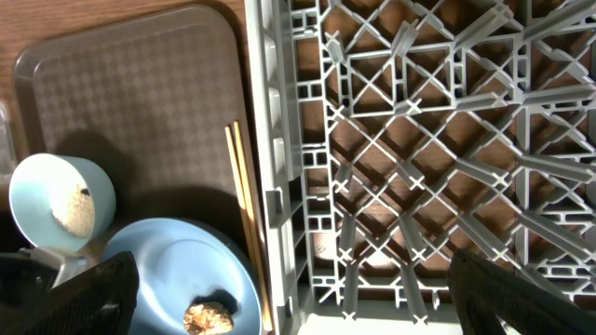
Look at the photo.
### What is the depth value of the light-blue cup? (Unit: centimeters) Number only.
35.7

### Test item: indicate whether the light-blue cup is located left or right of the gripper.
left

